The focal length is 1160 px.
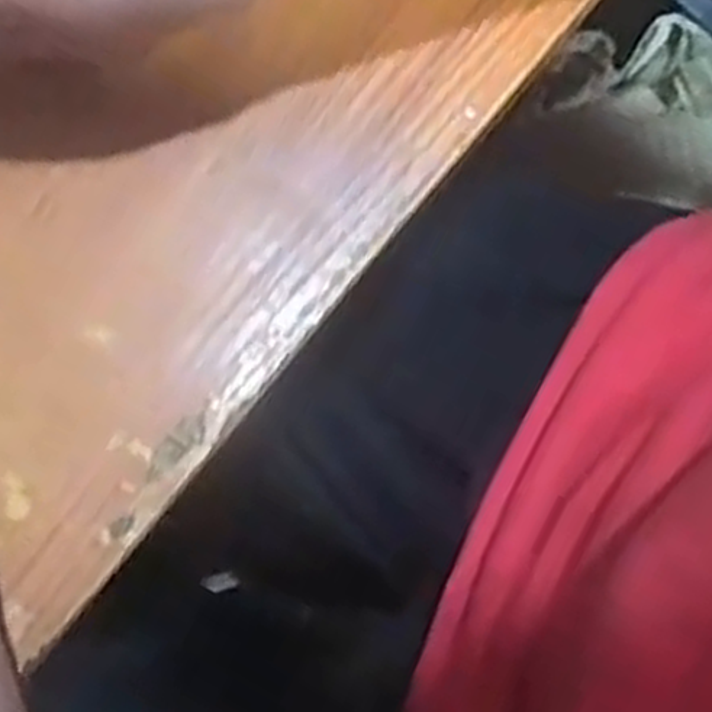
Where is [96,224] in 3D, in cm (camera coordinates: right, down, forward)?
(-8.0, -4.1, 35.1)

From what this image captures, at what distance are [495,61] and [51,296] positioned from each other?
6.10 inches

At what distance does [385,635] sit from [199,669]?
8.0 cm

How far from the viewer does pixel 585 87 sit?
2.171 ft

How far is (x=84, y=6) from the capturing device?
27.2cm

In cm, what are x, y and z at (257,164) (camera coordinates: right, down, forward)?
(-3.1, -5.9, 35.7)

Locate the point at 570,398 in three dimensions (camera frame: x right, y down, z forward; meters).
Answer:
(0.080, 0.015, 0.457)

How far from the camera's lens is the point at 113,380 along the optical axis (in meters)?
0.344

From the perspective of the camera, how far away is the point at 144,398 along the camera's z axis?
1.127ft

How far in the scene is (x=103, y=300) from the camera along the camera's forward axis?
0.349m

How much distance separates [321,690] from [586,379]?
0.166 m

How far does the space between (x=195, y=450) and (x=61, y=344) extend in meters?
0.052

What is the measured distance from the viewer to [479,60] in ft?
1.193

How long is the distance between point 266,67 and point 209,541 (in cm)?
21.4

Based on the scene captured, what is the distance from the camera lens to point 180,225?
13.88 inches

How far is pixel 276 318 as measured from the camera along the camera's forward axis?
34.8cm

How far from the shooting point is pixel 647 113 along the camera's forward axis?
0.642m
